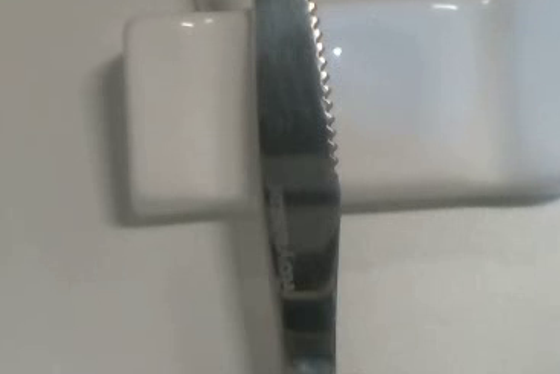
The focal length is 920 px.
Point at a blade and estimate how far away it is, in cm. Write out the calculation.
Position in the image: (296, 147)
Endpoints: (262, 168), (333, 161)
Span in the image = √((333 - 262)² + (168 - 161)²) = 71 px
True span ≈ 1.3 cm
Depth = focal length · true span / span in the image = 920 · 1.3 / 71 = 16.8 cm
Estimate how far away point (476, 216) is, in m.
0.217
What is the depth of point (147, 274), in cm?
22.3
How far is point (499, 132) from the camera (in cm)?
20.4
